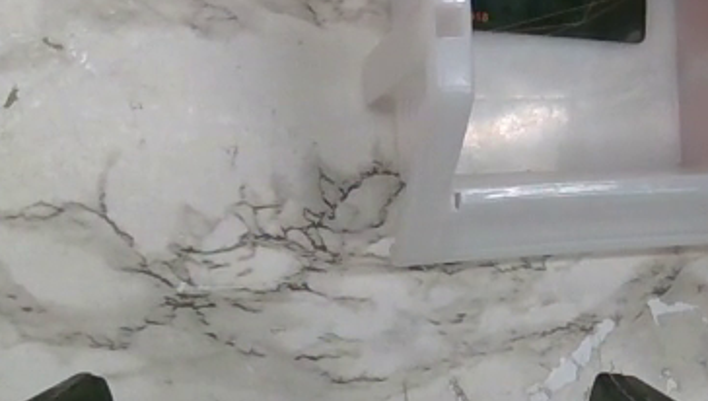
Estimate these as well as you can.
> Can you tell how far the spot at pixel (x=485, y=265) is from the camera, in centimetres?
27.4 centimetres
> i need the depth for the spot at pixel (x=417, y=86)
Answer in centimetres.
20.8 centimetres
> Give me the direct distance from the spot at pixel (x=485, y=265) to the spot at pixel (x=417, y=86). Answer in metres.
0.087 metres
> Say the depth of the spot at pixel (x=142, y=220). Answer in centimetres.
25.6 centimetres
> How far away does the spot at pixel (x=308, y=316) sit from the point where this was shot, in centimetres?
26.3 centimetres
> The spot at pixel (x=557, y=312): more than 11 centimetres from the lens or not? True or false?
True
